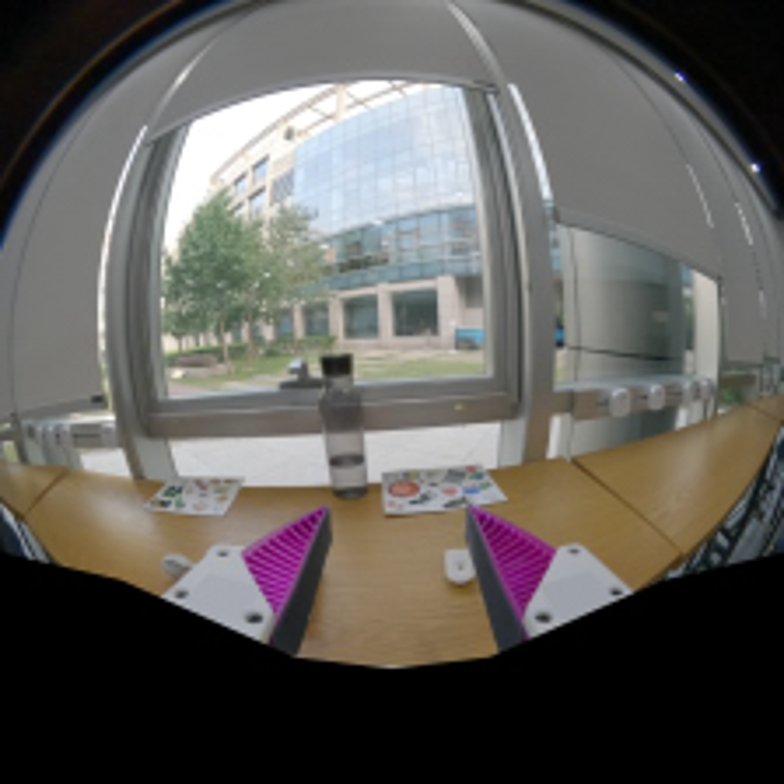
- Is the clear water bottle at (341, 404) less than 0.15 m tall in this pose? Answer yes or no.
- No.
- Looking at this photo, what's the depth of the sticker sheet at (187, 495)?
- 0.501 m.
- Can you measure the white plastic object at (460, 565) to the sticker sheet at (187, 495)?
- 0.539 m.
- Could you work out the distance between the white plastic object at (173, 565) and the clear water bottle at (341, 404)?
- 0.366 m.
